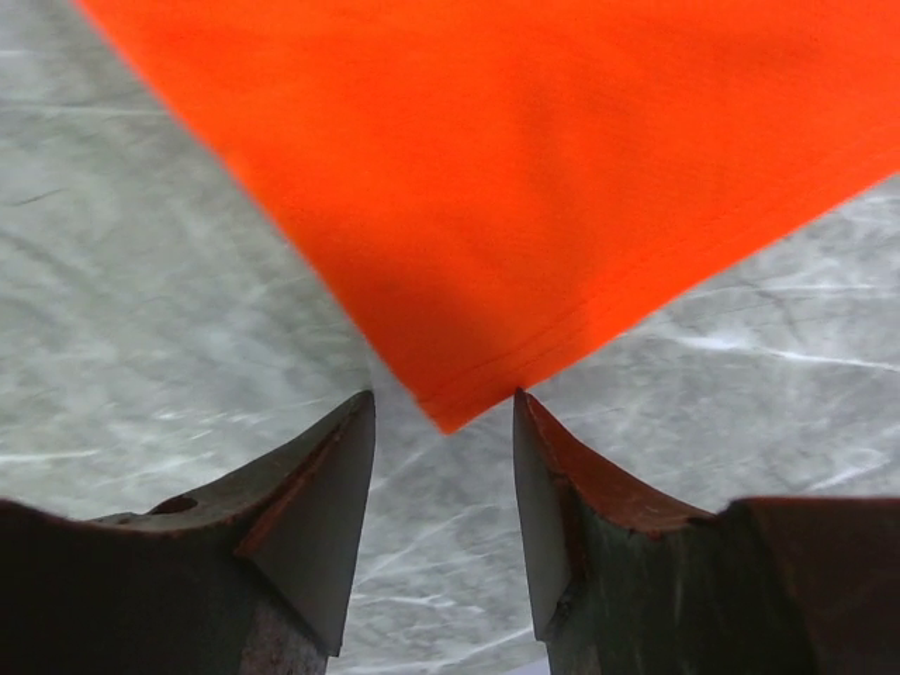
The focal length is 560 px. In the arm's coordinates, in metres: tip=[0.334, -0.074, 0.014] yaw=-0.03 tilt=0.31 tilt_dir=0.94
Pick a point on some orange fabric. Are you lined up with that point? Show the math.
Orange fabric: at (504, 176)
Where the gripper would land: (439, 397)
Gap right in the picture ≈ 0.015 m
Gap up in the picture ≈ 0.060 m
Picture right, in the arm's axes = (cos(yaw), sin(yaw)) = (cos(-0.03), sin(-0.03)) = (1.000, -0.030)
Picture up, in the arm's axes = (-sin(yaw), cos(yaw)) = (0.030, 1.000)
Move = gap right · picture right + gap up · picture up = 0.015 · (1.000, -0.030) + 0.060 · (0.030, 1.000) = (0.017, 0.060) m
Goal = tip + move = (0.334, -0.074) + (0.017, 0.060) = (0.351, -0.014) m
Distance to move = √(0.017² + 0.060²) = 0.062 m
Lined up (within 0.02 m)? 0.062 ≥ 0.02, so no
